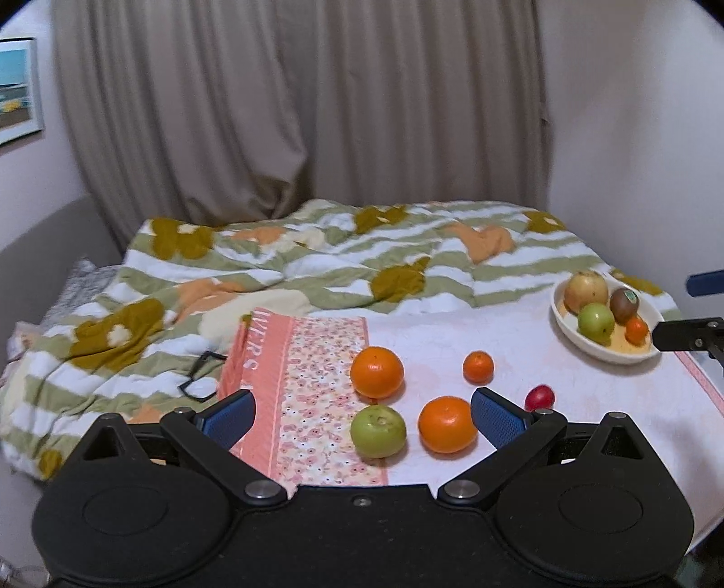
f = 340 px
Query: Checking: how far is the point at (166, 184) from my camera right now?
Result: 123.3 cm or so.
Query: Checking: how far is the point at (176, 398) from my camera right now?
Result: 63.8 cm or so.
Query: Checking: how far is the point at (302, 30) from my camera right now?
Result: 98.2 cm or so.
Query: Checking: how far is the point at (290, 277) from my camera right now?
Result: 98.5 cm or so.
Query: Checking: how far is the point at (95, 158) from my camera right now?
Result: 106.1 cm or so.
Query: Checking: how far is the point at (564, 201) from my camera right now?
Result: 122.6 cm or so.
